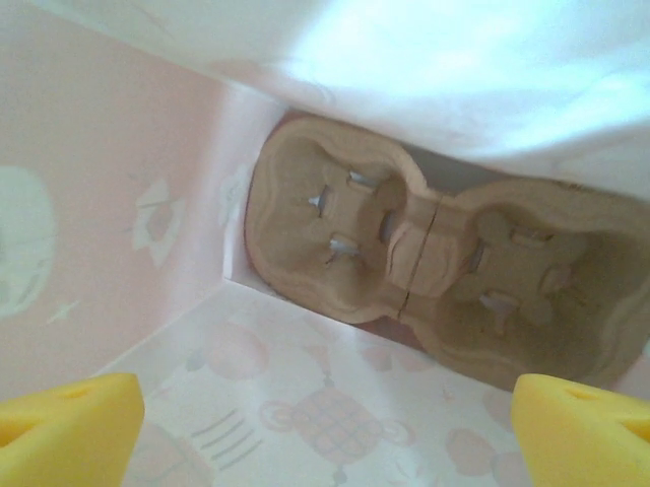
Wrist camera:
Input: Measure how far the cardboard carrier located at <437, 275> and the surface at <350, 234> are from each other.
A. 23.0 cm B. 8.1 cm C. 4.8 cm D. 13.6 cm
Output: B
Input: From where this photo was taken, how far away is the surface at <410, 212>?
A. 11.7 cm B. 20.5 cm C. 35.8 cm D. 62.5 cm
Output: B
Input: Could you figure out which of the surface at <537, 330> and the cardboard carrier located at <437, 275> is farther away?
A. the surface at <537, 330> B. the cardboard carrier located at <437, 275>
Output: A
Input: i need the depth for the surface at <419, 234>
A. 20.6 cm B. 11.7 cm
Output: A
Input: The surface at <480, 262> is how far from the camera?
A. 15.8 cm B. 25.6 cm C. 9.8 cm D. 41.4 cm
Output: B
Input: What's the distance from my viewpoint to the surface at <350, 234>?
A. 12.8 cm B. 58.7 cm C. 6.0 cm D. 27.4 cm
Output: D
Input: Quick one: depth of the surface at <27, 412>?
A. 3.8 cm B. 7.1 cm C. 13.3 cm
Output: B
